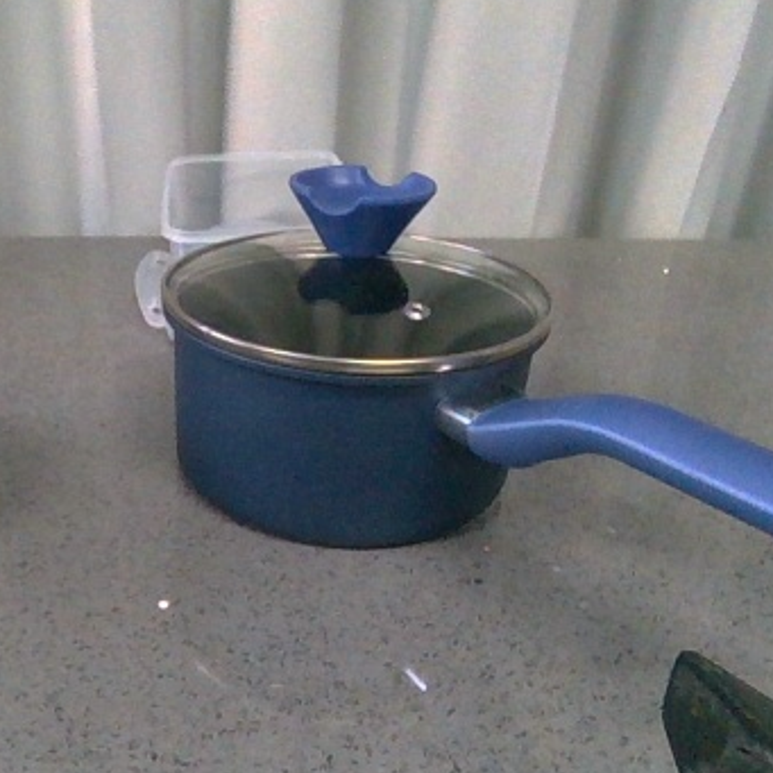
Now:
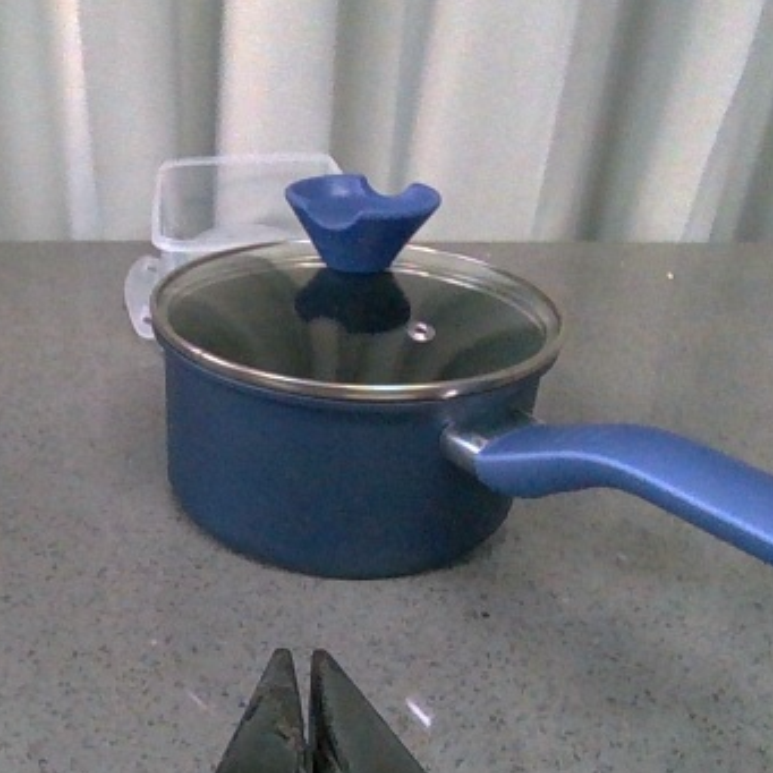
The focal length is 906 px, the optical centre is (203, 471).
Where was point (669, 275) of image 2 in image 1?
[665, 270]
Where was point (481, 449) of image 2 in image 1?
[473, 421]
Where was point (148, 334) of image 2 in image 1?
[157, 322]
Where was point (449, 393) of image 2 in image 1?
[443, 367]
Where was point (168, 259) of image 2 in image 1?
[177, 250]
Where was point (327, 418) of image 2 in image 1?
[327, 391]
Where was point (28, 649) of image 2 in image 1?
[44, 610]
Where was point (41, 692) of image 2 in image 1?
[57, 648]
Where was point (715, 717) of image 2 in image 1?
hidden
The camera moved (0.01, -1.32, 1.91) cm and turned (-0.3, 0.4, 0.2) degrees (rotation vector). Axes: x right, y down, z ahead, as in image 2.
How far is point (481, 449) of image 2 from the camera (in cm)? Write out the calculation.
Match in image 1: (473, 421)
Lens distortion: small
Without the rotation = (473, 421) rotated by (0.3, -0.4, -0.2) degrees = (466, 415)
Parallax in y = 415 - 449 = -34 px
Pixels from centre = 415 - 471 = -56 px
Depth = (focal length × move down - pixels from centre × move ahead) / parallax = (906 × (-1.32) - (-56) × 1.91) / (-34) = (-1195.92 - (-106.96)) / (-34) = -1088.96 / (-34) = 32.0 cm
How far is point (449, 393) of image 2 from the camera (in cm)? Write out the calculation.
Match in image 1: (443, 367)
Lens distortion: small
Without the rotation = (443, 367) rotated by (0.3, -0.4, -0.2) degrees = (436, 362)
Parallax in y = 362 - 393 = -31 px
Pixels from centre = 362 - 471 = -109 px
Depth = (focal length × move down - pixels from centre × move ahead) / parallax = (906 × (-1.32) - (-109) × 1.91) / (-31) = (-1195.92 - (-208.19)) / (-31) = -987.73 / (-31) = 31.9 cm
